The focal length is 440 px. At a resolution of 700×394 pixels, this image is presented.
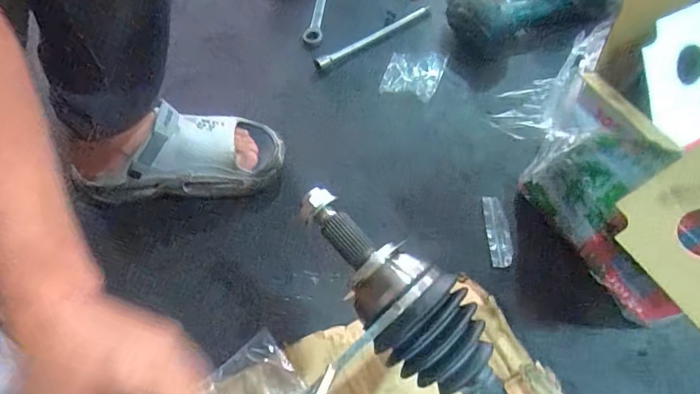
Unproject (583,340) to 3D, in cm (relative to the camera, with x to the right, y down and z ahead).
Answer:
(26.6, 16.3, 50.5)

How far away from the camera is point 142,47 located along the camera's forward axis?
1.576 ft

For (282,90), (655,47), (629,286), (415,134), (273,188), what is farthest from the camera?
(282,90)

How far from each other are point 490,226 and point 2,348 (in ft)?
1.862

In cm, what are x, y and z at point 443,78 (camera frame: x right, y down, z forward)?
(14.8, -18.9, 70.6)

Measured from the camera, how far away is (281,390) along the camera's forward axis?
46.1 cm

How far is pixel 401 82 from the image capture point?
70.6 centimetres

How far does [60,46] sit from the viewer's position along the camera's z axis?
445 millimetres

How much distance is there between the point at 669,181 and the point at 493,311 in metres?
0.197

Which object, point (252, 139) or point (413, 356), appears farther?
point (252, 139)

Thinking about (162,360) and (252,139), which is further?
(252,139)

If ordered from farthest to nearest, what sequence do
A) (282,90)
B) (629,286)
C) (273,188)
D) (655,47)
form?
(282,90)
(273,188)
(629,286)
(655,47)

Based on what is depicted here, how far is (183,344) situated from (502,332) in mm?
300

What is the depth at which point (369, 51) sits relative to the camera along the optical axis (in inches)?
28.99

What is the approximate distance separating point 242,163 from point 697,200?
479 millimetres

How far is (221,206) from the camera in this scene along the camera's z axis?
0.607m

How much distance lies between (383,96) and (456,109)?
116 mm

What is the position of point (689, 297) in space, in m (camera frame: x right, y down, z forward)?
(0.243, 0.071, 0.317)

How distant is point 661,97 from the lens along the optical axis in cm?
38.8

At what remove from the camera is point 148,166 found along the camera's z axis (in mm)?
569

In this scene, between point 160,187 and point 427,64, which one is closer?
point 160,187

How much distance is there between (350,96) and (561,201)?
36.7cm

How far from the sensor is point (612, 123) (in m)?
0.412
